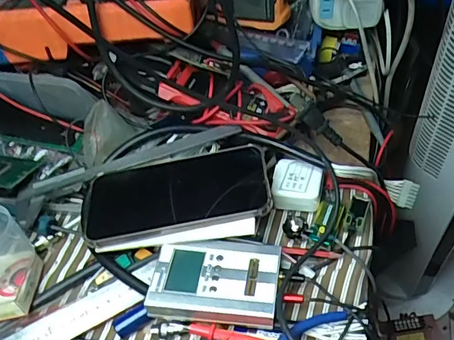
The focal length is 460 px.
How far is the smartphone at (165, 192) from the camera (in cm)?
41.0
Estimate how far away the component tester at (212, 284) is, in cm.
38.8
